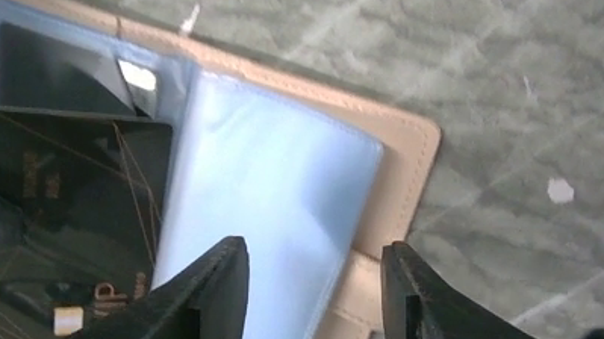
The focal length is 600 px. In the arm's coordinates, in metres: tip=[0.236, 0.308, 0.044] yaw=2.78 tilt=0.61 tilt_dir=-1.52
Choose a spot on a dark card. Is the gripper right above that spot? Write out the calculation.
Dark card: at (44, 73)
Spot straight below the gripper: (353, 205)
Offset right in the image ≈ -0.098 m
Offset up in the image ≈ 0.036 m
Image right, in the arm's axes = (cos(yaw), sin(yaw)) = (cos(2.78), sin(2.78)) = (-0.935, 0.354)
Image up, in the arm's axes = (-sin(yaw), cos(yaw)) = (-0.354, -0.935)
Move = offset right × image right + offset up × image up = -0.098 × (-0.935, 0.354) + 0.036 × (-0.354, -0.935) = (0.079, -0.068) m
Target = tip + move = (0.236, 0.308) + (0.079, -0.068) = (0.315, 0.240) m
Distance to move = √(0.079² + (-0.068)²) = 0.104 m
Lined up (within 0.02 m)? 0.104 ≥ 0.02, so no
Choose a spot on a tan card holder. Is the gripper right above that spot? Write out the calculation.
Tan card holder: at (410, 136)
Spot straight below the gripper: (353, 205)
Offset right in the image ≈ 0.016 m
Offset up in the image ≈ 0.021 m
Image right, in the arm's axes = (cos(yaw), sin(yaw)) = (cos(2.78), sin(2.78)) = (-0.935, 0.354)
Image up, in the arm's axes = (-sin(yaw), cos(yaw)) = (-0.354, -0.935)
Move = offset right × image right + offset up × image up = 0.016 × (-0.935, 0.354) + 0.021 × (-0.354, -0.935) = (-0.022, -0.014) m
Target = tip + move = (0.236, 0.308) + (-0.022, -0.014) = (0.214, 0.294) m
Distance to move = √((-0.022)² + (-0.014)²) = 0.026 m
Lined up (within 0.02 m)? 0.026 ≥ 0.02, so no
